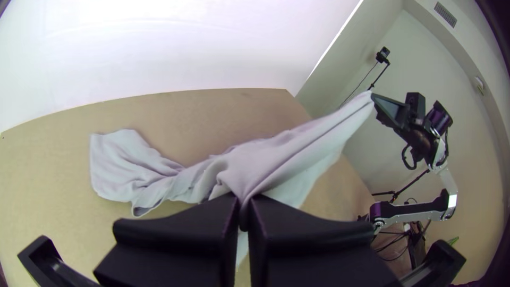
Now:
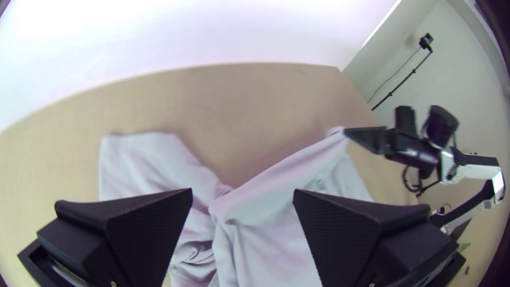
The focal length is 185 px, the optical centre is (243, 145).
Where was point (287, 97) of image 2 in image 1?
[229, 114]
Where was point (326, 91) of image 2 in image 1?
[268, 109]
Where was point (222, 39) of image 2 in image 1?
[183, 74]
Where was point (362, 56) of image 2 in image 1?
[315, 78]
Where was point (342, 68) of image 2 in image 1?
[295, 90]
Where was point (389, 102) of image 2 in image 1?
hidden
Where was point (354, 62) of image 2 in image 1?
[307, 84]
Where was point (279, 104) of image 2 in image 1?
[221, 119]
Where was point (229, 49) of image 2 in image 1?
[188, 81]
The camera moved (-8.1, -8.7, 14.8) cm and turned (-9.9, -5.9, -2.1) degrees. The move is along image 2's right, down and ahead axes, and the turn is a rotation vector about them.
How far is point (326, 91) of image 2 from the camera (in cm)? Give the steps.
Same point in image 1: (268, 109)
Lens distortion: too large to triangulate
Depth by eye ≈ 50.4 cm
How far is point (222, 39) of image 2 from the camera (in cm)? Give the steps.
Same point in image 1: (183, 74)
Lens distortion: too large to triangulate
Depth by eye ≈ 34.2 cm
